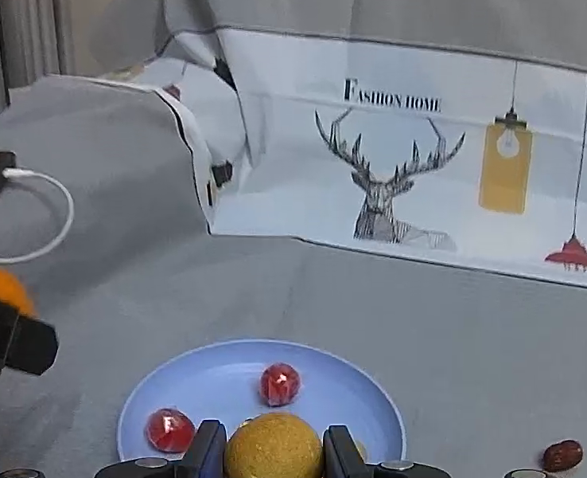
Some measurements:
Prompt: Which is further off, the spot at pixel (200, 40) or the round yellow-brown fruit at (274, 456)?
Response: the spot at pixel (200, 40)

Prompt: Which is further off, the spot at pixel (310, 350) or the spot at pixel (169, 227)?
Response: the spot at pixel (169, 227)

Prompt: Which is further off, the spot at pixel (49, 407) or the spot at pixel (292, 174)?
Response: the spot at pixel (292, 174)

